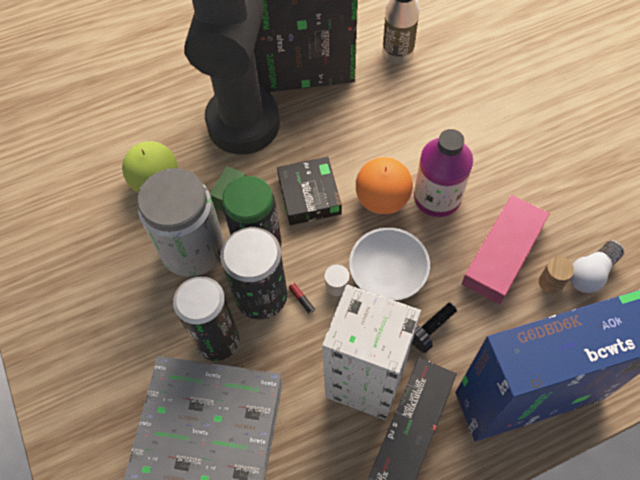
From the camera's viewpoint, is the block at (505, 249) closer in than the box at (551, 366)? -> no
Is the camera closer to the spot at pixel (246, 297) than to the spot at pixel (304, 175)? -> yes
Depth to the bowl at (389, 263), please. In inches, please. No need to be exact. Don't use digits. -> thirty-four inches
